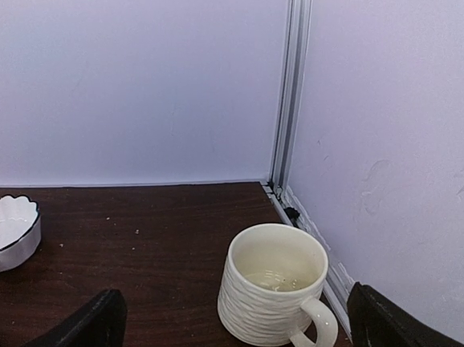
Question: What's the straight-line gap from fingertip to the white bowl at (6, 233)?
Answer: 38.9 centimeters

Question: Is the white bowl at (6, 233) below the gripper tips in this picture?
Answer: no

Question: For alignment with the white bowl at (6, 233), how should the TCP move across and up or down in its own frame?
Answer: 33.1 centimeters left; 12.6 centimeters down

